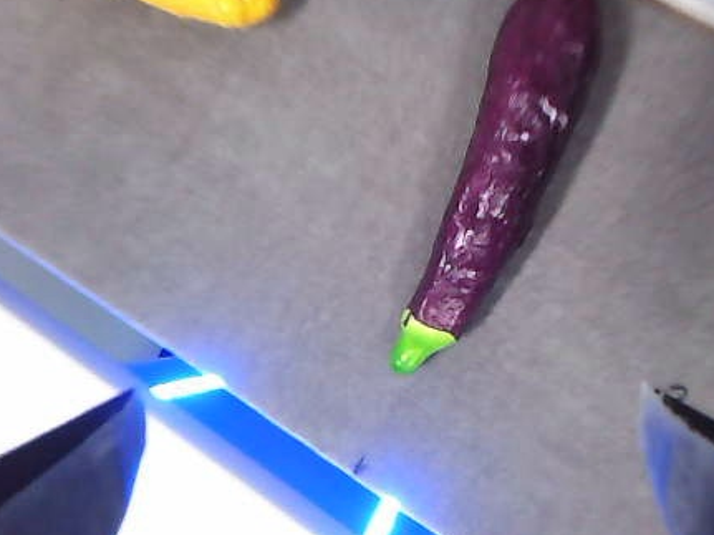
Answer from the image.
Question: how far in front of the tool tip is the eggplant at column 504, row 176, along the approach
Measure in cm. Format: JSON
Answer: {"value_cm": 16.0}

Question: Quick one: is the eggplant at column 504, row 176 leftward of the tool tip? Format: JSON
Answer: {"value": false}

